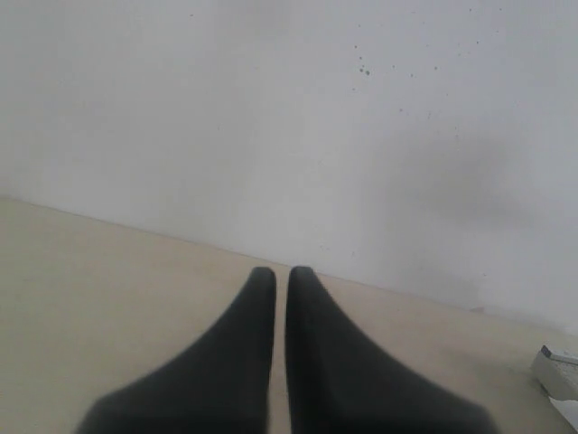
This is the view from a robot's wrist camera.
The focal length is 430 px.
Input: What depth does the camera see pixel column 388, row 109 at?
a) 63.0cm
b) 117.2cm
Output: a) 63.0cm
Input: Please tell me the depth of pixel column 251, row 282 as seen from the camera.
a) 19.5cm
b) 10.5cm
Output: b) 10.5cm
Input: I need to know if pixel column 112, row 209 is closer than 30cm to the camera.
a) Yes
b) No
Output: b) No
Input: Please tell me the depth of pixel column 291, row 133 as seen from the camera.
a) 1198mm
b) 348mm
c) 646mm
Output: c) 646mm
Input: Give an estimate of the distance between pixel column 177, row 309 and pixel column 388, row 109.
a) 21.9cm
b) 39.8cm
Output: b) 39.8cm
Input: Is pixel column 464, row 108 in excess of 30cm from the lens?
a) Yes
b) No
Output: a) Yes
